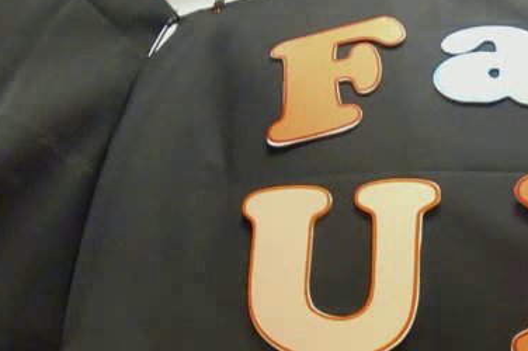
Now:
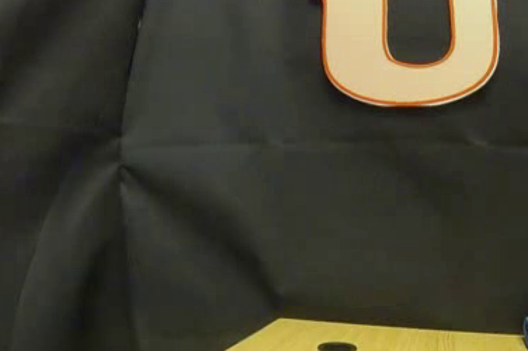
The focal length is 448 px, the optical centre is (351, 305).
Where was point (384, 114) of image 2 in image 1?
out of view
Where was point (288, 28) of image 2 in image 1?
[221, 251]
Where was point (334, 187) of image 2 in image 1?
out of view
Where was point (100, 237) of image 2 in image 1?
out of view
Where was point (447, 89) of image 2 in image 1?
[363, 346]
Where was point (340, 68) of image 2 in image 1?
[263, 312]
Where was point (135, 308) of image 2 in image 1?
out of view
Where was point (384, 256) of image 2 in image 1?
out of view
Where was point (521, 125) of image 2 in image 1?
out of view
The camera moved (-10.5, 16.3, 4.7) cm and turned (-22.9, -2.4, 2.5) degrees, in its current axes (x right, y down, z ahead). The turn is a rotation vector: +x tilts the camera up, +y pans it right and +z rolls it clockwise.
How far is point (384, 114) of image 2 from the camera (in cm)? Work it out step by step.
Match in image 1: out of view, so can't triangulate
Depth ≈ 65.8 cm
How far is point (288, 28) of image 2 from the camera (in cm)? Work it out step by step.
Match in image 1: (221, 251)
Lens distortion: too large to triangulate
Depth ≈ 62.9 cm
